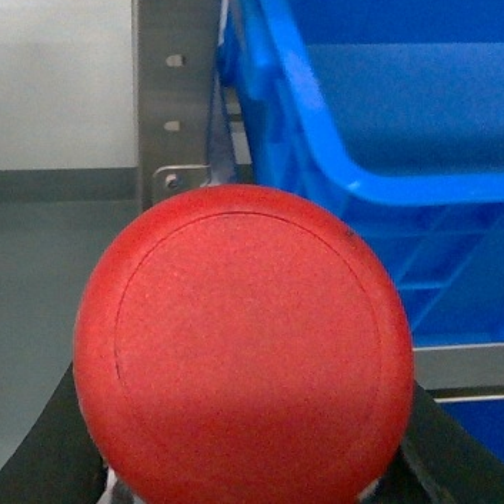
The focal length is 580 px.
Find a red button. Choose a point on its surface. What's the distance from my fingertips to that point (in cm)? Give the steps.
Where the fingertips would meet: at (219, 310), depth ≈ 10.0 cm
Red button: at (243, 344), depth ≈ 6.1 cm
Ahead = object depth - fingertip depth = 6.1 - 10.0 = -3.9 cm
Right of the fingertips ≈ -0.1 cm
Down from the fingertips ≈ -0.5 cm
Total distance = sqrt(ahead^2 + right^2 + down^2) = sqrt((-3.9)^2 + (-0.1)^2 + (-0.5)^2) = 3.9 cm
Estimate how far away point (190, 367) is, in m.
0.061
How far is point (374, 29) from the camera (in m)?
0.542
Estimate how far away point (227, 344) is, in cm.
6.1
